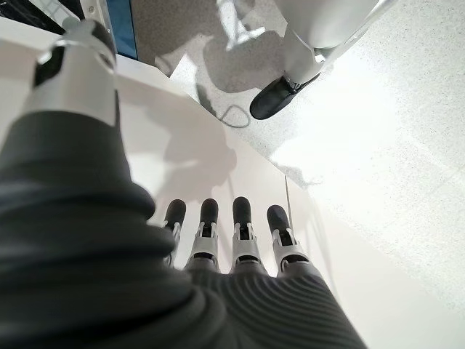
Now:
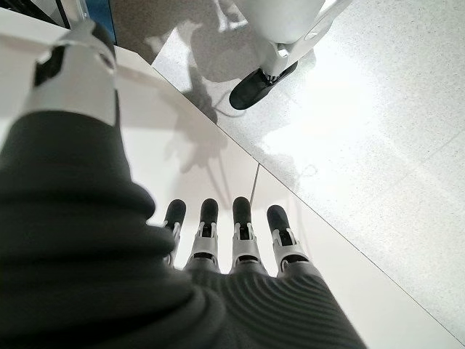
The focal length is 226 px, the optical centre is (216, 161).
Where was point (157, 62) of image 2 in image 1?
[175, 75]
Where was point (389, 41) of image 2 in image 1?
[418, 43]
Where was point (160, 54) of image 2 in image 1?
[178, 67]
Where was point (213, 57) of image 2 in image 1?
[232, 67]
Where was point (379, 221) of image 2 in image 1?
[416, 233]
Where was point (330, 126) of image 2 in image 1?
[359, 133]
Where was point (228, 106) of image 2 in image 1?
[248, 116]
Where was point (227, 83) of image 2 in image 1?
[247, 93]
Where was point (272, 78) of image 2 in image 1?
[297, 86]
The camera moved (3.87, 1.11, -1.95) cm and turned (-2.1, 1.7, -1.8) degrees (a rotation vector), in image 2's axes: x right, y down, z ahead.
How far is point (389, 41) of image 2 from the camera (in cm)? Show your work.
In image 1: (418, 43)
Lens distortion: too large to triangulate
Depth by eye ~ 53.3 cm
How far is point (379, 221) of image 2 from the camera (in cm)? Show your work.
In image 1: (416, 233)
Lens distortion: too large to triangulate
Depth by eye ~ 64.1 cm
